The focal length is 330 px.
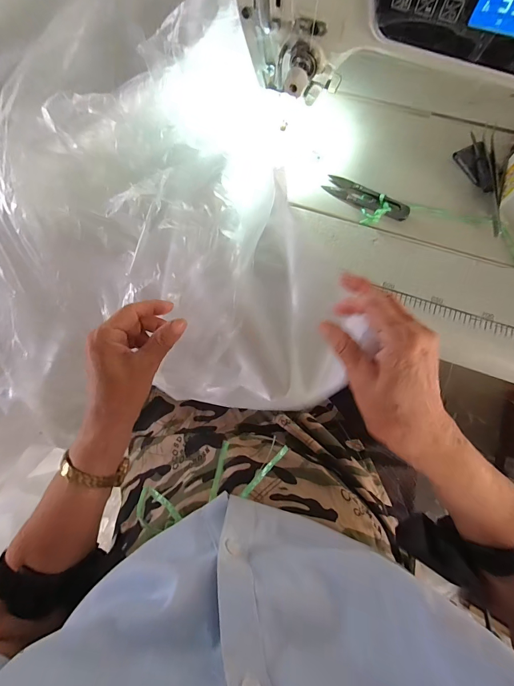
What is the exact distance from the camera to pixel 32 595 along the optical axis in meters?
0.264

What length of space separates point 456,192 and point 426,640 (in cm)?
39.6

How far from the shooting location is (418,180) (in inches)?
14.68

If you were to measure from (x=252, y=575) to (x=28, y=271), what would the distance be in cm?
38.8

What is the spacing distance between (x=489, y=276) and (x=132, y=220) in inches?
14.28

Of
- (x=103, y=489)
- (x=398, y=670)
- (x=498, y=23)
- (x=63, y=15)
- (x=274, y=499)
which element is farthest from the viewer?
(x=63, y=15)

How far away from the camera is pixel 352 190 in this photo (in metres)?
0.372

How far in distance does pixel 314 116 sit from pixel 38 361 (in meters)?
0.471

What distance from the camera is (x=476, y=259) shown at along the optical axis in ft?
1.125

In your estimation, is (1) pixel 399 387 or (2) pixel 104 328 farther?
(2) pixel 104 328

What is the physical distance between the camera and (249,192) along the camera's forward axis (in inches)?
13.55

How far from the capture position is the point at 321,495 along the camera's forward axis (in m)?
0.350

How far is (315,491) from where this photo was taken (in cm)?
35.2

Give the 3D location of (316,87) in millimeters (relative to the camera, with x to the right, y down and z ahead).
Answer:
(56, -243, 313)

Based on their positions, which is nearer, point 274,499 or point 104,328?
point 104,328

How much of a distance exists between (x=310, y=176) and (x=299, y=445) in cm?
33.0

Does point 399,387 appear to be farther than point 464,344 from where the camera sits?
No

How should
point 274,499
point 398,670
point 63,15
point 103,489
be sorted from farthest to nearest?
point 63,15 > point 274,499 > point 103,489 > point 398,670

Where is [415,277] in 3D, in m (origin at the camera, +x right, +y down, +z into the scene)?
(0.165, -0.068, 0.343)

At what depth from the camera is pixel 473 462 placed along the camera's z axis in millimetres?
241

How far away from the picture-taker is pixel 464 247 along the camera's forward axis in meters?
0.349

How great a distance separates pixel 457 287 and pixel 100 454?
1.224 ft

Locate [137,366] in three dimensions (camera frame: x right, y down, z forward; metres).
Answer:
(-0.100, 0.019, 0.276)
